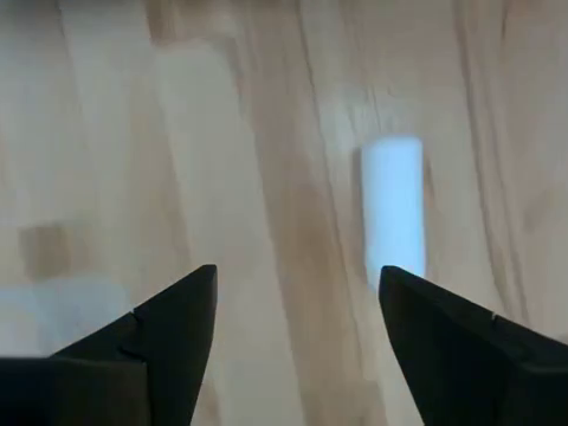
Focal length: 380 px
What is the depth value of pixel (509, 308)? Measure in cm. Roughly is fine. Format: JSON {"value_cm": 21}
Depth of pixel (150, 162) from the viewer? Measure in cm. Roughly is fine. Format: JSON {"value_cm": 20}
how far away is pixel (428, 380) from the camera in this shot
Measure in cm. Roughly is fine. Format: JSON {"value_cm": 8}
